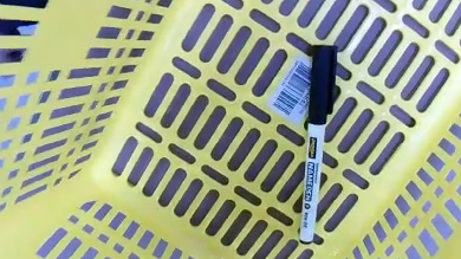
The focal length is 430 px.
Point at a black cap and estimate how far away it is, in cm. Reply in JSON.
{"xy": [324, 54], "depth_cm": 25.1}
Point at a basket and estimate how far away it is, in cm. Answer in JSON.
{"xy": [84, 138], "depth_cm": 26.5}
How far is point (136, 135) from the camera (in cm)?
29.9
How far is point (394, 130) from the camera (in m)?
0.272
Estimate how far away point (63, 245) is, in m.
0.255
